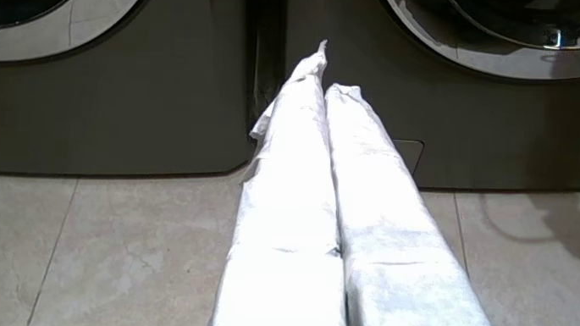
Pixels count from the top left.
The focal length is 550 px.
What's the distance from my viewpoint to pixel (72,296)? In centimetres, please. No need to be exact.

88

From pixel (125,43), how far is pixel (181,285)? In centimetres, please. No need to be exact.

39

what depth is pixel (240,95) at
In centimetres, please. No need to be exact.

86

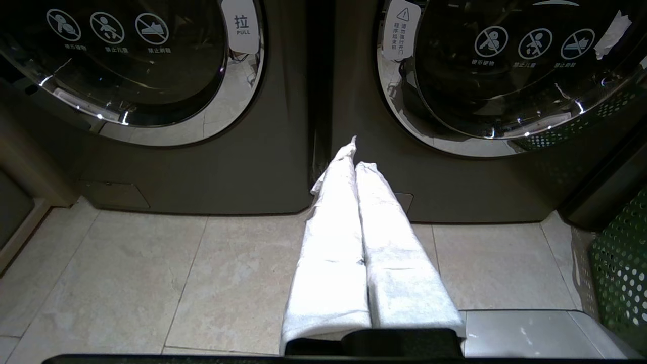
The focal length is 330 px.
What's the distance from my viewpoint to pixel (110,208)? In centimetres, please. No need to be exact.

99

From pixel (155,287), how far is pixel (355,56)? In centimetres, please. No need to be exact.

75

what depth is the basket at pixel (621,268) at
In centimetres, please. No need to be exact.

80

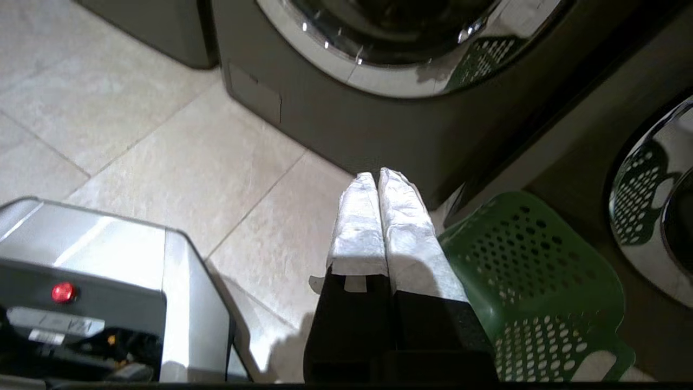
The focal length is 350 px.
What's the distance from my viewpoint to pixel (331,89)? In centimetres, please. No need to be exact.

72

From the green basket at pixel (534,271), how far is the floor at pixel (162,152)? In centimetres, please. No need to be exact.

89

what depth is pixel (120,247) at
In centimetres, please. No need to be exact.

51

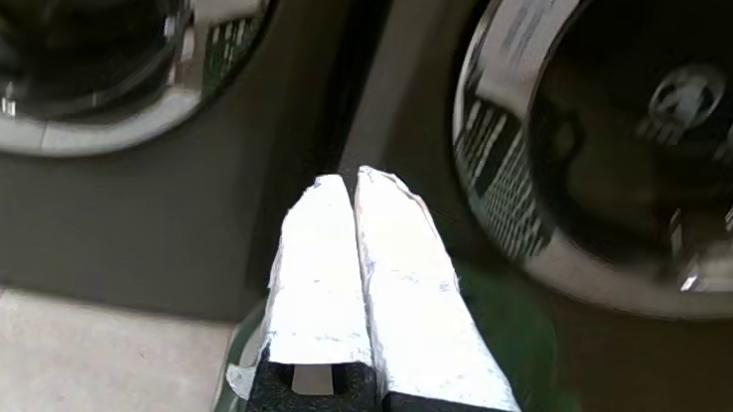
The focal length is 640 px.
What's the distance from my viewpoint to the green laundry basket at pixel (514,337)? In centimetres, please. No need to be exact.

72

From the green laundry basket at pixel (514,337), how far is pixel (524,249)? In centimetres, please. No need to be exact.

10

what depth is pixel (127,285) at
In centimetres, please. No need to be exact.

86

